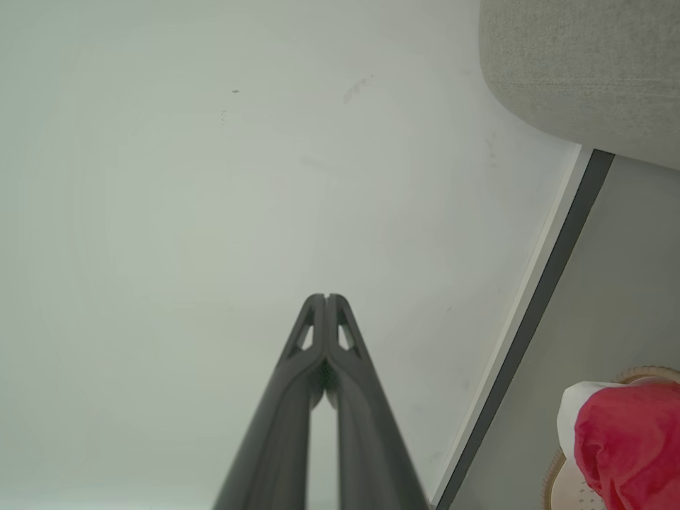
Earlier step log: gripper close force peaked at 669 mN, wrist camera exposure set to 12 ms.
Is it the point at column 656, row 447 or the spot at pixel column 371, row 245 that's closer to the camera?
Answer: the point at column 656, row 447
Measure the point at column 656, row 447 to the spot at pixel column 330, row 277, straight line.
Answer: ~0.472 meters
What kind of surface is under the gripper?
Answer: Smooth, pale tabletop with faint smudges
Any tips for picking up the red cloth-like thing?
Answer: Pinch a fold and lift slowly
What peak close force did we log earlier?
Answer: The peak close force logged was 669 mN.
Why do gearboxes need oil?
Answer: Oil cuts friction and wear between the gear teeth and helps carry heat away.
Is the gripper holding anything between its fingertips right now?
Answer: No, nothing held
